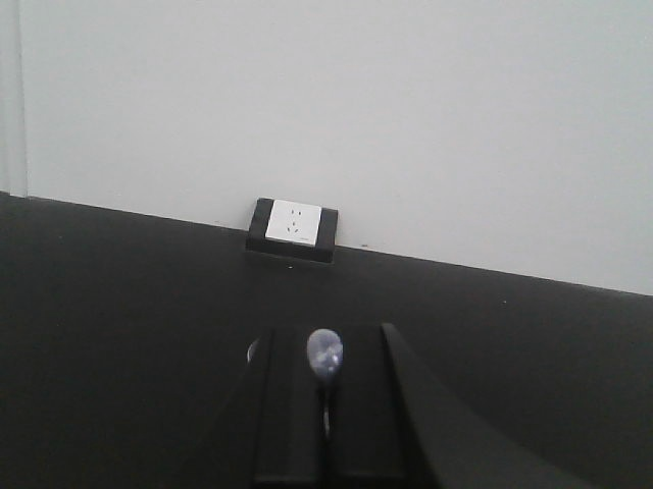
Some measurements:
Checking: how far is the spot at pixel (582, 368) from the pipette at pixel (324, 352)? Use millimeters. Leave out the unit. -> 650
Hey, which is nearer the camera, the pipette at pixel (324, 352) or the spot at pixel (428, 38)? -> pipette at pixel (324, 352)
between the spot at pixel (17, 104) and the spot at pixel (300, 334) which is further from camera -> spot at pixel (17, 104)
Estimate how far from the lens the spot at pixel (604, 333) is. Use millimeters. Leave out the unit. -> 742
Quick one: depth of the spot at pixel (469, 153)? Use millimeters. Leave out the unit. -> 853
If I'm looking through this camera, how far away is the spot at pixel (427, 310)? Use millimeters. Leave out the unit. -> 732
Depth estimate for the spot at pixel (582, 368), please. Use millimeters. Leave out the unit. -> 643
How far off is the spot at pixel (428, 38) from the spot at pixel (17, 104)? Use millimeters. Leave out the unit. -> 701
